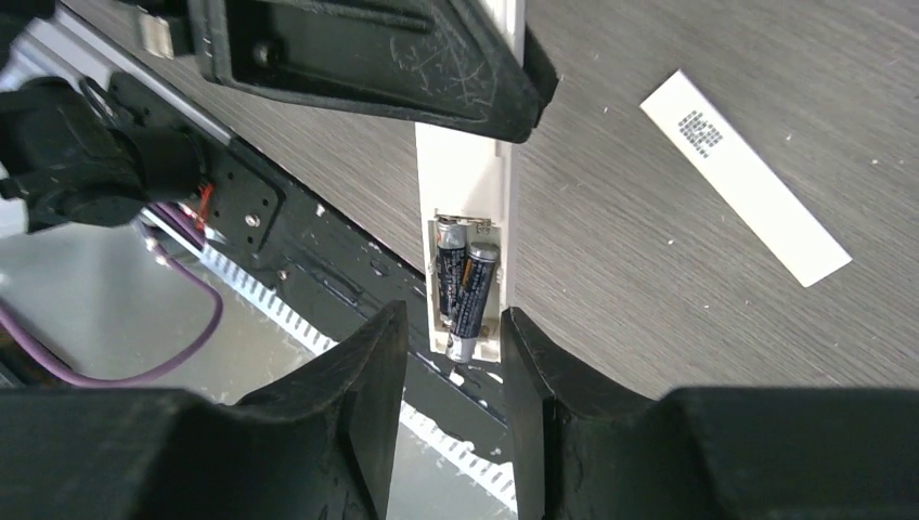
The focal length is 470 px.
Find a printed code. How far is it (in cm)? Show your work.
Pixel: (700, 133)
Edges: (684, 117), (713, 147)
Span in pixels = sqrt((713 - 684)^2 + (147 - 117)^2) = 42 px
Physical span ≈ 2.5 cm
Depth = focal length * physical span / span in pixels = 470 * 2.5 / 42 = 28.0 cm
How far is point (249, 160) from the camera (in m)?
0.395
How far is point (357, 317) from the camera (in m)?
0.401
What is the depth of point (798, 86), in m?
0.260
